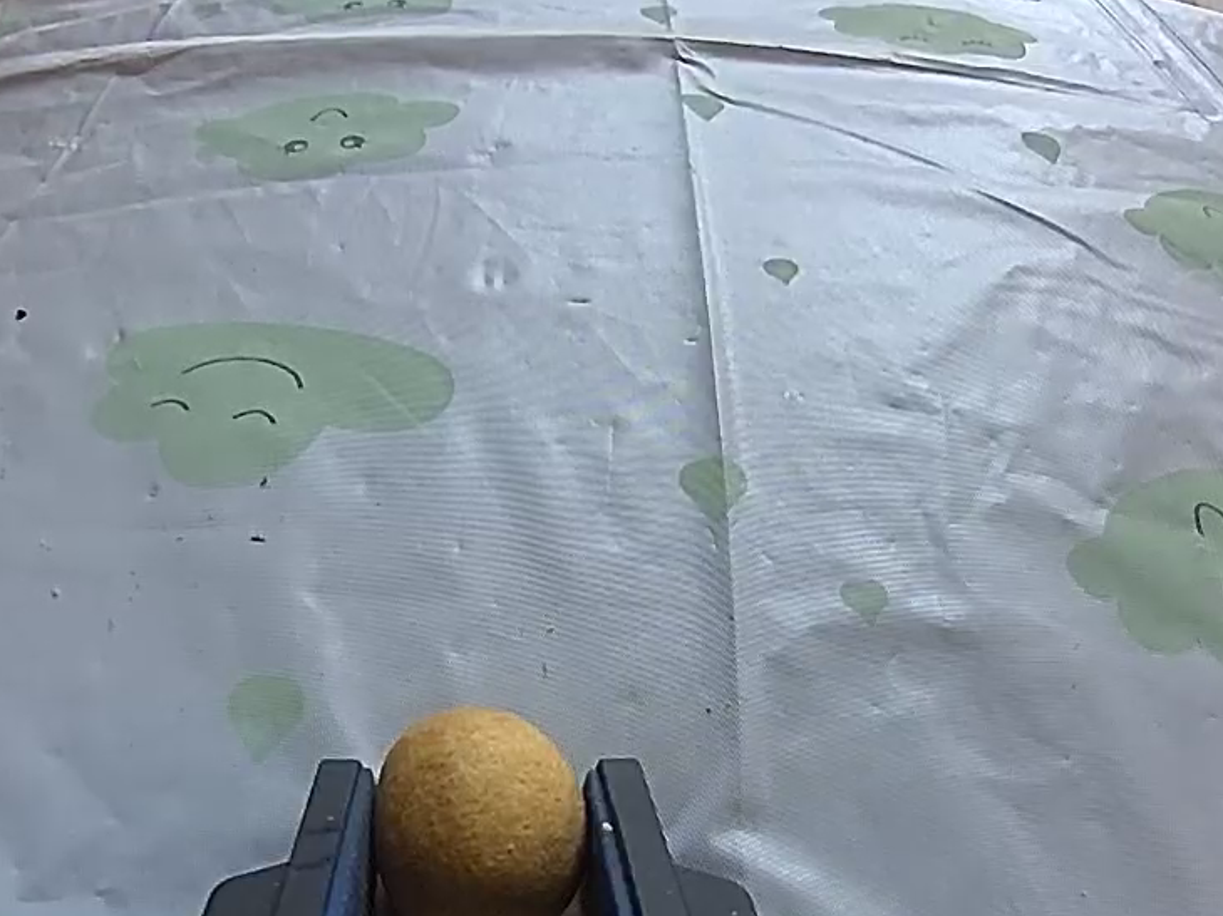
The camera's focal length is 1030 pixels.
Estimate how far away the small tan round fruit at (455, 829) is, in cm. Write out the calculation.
Physical size ≈ 2.3 cm
Edges: (376, 829), (583, 829)
Size in pixels = 583 - 376 = 207 px
Distance from the camera = focal length × physical size / size in pixels = 1030 × 2.3 / 207 = 11.4 cm
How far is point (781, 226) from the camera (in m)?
0.209
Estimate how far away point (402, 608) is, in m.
0.151
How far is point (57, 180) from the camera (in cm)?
24.8
